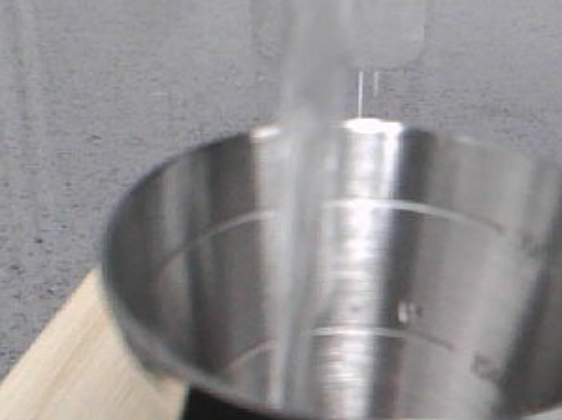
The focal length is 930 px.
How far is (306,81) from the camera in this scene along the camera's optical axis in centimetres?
10.0

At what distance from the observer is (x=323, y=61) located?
0.333ft

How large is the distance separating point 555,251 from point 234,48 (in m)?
0.497

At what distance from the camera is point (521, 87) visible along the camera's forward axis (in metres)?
0.529

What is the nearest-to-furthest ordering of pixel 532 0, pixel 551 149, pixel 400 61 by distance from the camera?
pixel 551 149 < pixel 400 61 < pixel 532 0

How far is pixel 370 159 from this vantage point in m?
0.097

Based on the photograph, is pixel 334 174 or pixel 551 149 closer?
pixel 334 174

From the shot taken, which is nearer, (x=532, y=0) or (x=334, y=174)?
(x=334, y=174)

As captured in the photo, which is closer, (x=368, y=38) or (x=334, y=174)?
(x=334, y=174)

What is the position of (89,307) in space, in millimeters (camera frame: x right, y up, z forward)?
(-61, -31, 305)

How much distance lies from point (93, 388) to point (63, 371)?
12 millimetres

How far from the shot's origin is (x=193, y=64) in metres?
0.548

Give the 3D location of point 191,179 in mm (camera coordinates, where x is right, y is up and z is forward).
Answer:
(-9, 3, 90)

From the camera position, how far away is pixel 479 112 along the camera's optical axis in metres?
0.497

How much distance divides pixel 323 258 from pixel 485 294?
0.058 feet

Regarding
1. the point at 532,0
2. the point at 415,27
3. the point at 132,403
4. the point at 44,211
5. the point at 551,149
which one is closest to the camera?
the point at 132,403

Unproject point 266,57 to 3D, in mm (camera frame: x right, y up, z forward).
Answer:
(-9, 92, 560)

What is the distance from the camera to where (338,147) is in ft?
0.316

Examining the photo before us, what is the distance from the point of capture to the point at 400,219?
0.324 feet

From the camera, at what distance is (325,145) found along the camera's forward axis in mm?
95

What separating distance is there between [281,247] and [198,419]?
0.028 metres

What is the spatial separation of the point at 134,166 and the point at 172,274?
349 millimetres

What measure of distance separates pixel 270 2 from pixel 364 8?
0.067 metres
